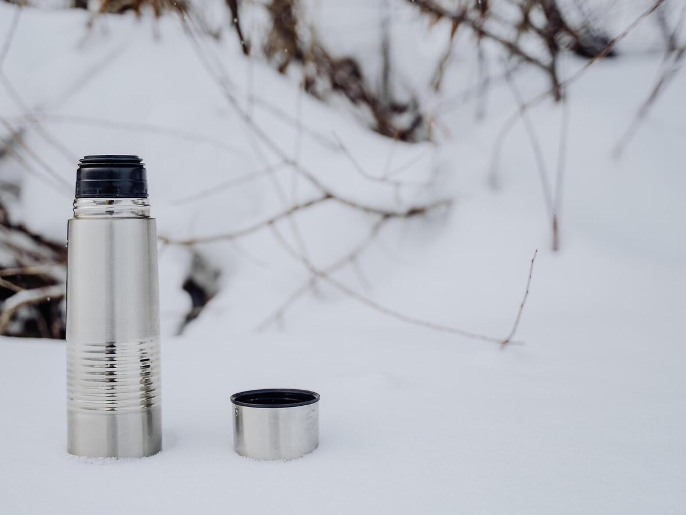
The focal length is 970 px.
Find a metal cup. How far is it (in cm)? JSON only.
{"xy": [275, 423], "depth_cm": 70.3}
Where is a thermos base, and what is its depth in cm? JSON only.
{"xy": [114, 434], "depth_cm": 71.0}
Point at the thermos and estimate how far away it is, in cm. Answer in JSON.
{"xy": [113, 312], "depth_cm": 71.1}
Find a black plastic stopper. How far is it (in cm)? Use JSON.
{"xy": [111, 176], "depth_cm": 71.0}
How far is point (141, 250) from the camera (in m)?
0.723
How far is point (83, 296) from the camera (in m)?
0.714
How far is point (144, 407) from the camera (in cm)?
71.7
